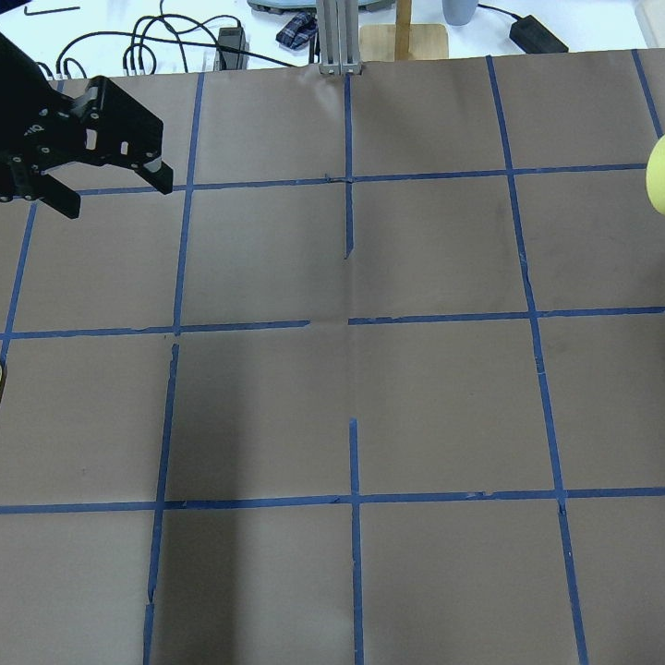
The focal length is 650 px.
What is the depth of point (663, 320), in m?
0.86
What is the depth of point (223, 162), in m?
1.01
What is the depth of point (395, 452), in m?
0.81
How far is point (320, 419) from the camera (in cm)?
82.9
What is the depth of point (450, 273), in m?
0.91
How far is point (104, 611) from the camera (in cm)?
74.7
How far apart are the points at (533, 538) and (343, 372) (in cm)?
30.7
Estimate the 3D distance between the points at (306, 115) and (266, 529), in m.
0.64
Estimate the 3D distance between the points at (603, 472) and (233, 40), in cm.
97.6
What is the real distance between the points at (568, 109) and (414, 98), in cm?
24.2
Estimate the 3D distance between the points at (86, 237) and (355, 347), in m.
0.44
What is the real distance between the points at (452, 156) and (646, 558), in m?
0.61
